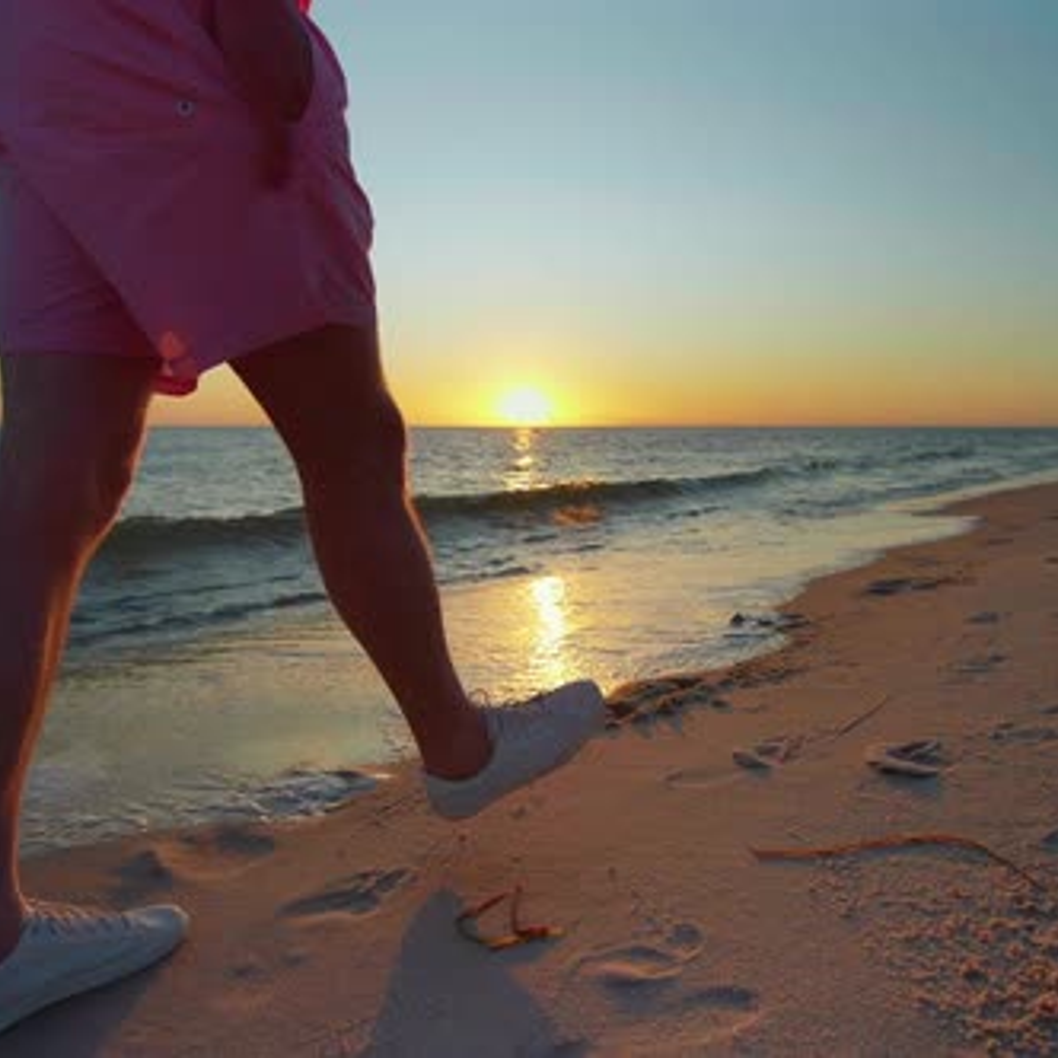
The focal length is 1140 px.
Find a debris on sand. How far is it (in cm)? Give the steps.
Location: (893, 846)
Endpoints: (750, 849), (1040, 884)
Size in pixels = √((1040 − 750)² + (884 − 849)²) = 292 px
True size ≈ 30.2 cm
Depth = focal length × true size ÷ size in pixels = 1140 × 30.2 ÷ 292 = 117.9 cm
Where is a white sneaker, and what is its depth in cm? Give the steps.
Location: (521, 747)
Endpoints: (438, 811), (597, 693)
Size in pixels = √((597 − 438)² + (811 − 693)²) = 198 px
True size ≈ 21.3 cm
Depth = focal length × true size ÷ size in pixels = 1140 × 21.3 ÷ 198 = 122.6 cm
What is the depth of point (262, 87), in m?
0.90
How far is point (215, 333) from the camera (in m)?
0.91
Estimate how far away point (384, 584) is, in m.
1.08
